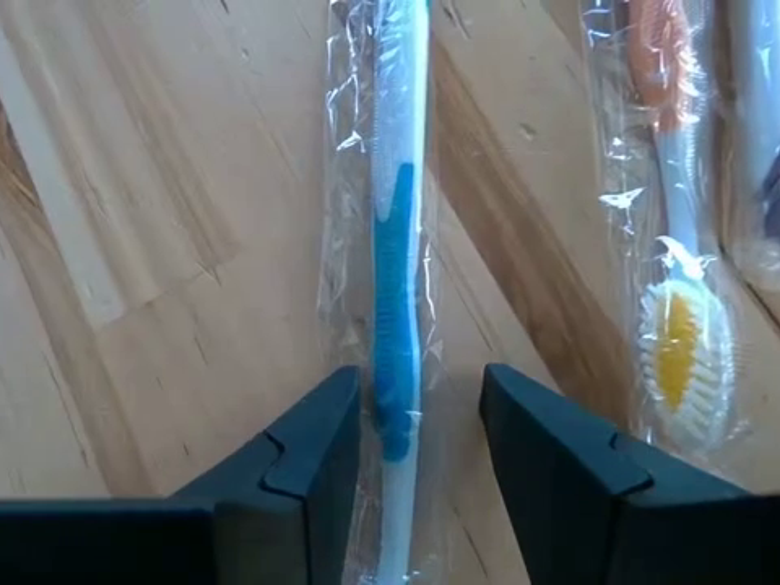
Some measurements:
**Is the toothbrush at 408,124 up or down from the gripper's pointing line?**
up

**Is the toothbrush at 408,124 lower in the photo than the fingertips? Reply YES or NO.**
NO

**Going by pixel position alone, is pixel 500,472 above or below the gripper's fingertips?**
below

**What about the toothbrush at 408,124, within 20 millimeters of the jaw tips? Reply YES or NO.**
NO

